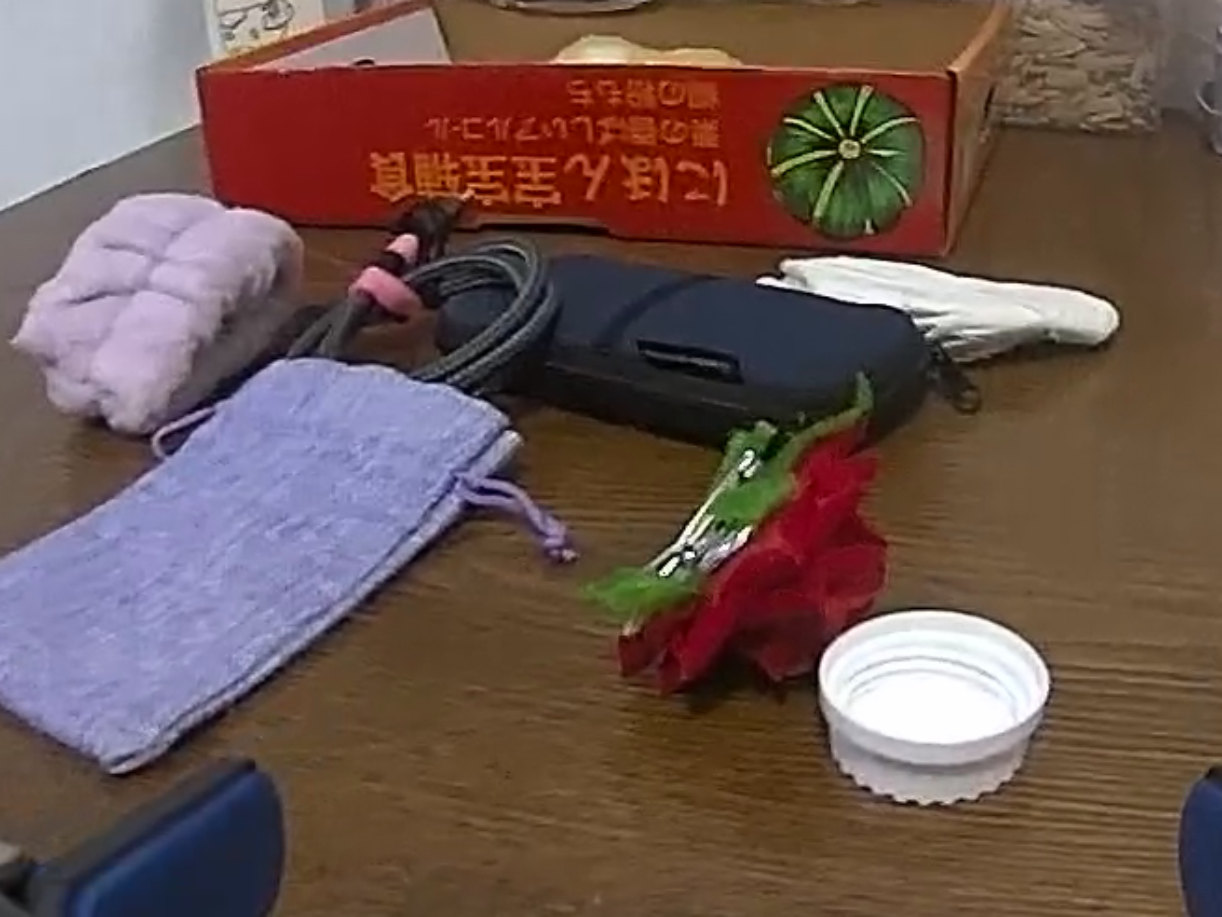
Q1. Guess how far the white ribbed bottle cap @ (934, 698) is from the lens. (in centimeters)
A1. 23.9 centimeters.

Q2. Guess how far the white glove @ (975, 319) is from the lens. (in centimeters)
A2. 40.1 centimeters.

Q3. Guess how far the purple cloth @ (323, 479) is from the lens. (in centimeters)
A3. 33.0 centimeters.

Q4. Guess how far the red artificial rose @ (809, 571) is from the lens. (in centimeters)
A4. 24.6 centimeters.

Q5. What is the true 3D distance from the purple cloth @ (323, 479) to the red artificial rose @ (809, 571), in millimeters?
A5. 143 millimeters.

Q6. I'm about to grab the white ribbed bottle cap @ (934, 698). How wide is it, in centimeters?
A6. 3.9 centimeters.

